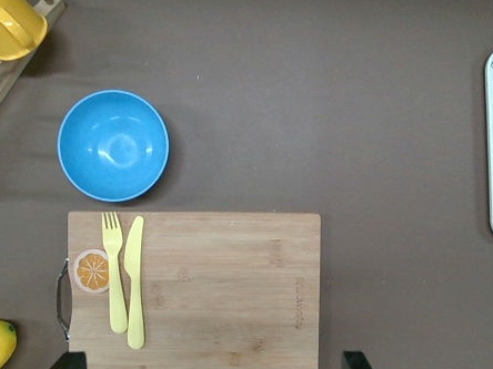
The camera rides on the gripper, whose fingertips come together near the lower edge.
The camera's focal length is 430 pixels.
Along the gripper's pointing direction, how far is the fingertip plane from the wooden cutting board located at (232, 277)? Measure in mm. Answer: Approx. 392 mm.
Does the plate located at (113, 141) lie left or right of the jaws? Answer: I'd say left.
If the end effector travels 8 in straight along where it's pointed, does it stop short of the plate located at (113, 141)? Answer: yes
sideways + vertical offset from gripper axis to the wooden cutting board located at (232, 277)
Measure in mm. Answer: It's 3 mm to the left and 75 mm down in the gripper's frame.
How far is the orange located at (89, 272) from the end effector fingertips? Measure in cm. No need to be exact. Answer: Around 44 cm to the orange located at (89, 272).
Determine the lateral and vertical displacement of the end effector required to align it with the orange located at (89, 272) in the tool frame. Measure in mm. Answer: The alignment correction needed for the orange located at (89, 272) in the gripper's frame is 189 mm to the left and 68 mm down.
